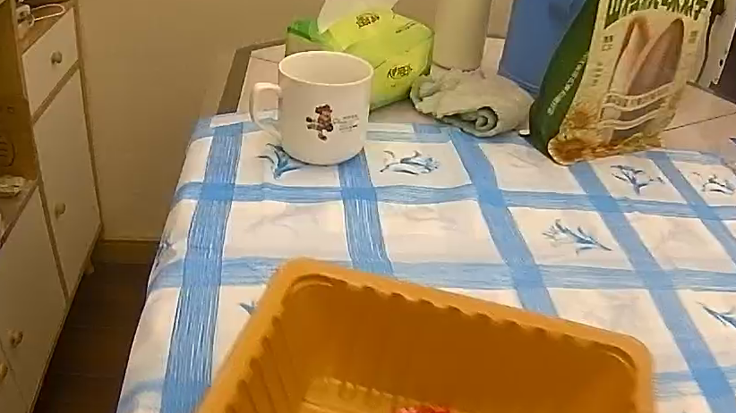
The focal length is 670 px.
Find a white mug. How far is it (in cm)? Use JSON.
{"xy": [324, 89], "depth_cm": 52.9}
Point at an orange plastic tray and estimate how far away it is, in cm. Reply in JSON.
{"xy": [334, 348], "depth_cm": 38.3}
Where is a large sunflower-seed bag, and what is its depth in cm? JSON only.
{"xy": [628, 54], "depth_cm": 57.2}
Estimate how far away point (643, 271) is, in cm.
51.1
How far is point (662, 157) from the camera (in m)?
0.68
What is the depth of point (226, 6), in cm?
121.6
